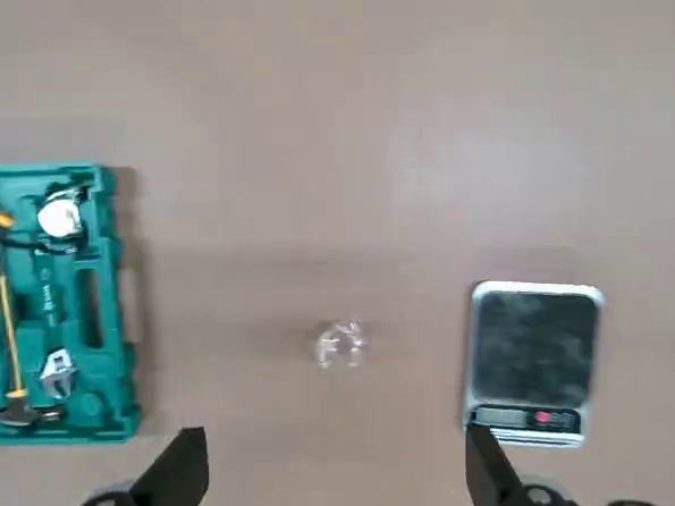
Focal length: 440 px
Measured sideways from the fingers, the position of the scale at (533,331) is 0.203m to the right.
To be level with the scale at (533,331), the gripper must still advance 0.349m.
